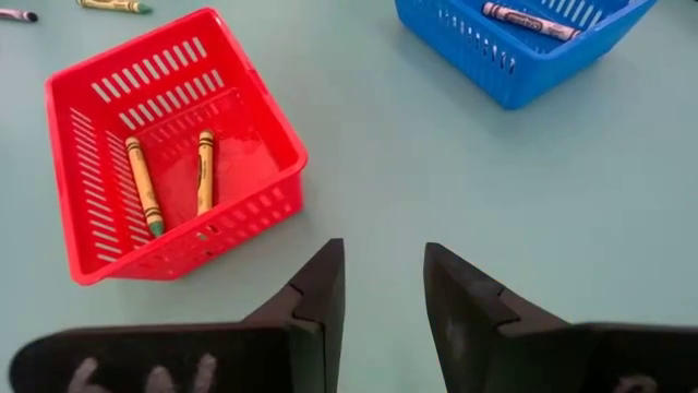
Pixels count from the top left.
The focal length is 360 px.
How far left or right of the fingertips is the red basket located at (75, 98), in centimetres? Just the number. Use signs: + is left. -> 18.7
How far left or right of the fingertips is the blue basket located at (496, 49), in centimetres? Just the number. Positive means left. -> -7.3
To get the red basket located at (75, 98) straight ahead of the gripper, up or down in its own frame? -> up
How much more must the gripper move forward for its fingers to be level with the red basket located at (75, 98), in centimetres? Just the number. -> 13.4
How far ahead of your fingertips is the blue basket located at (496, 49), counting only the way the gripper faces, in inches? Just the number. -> 5.1
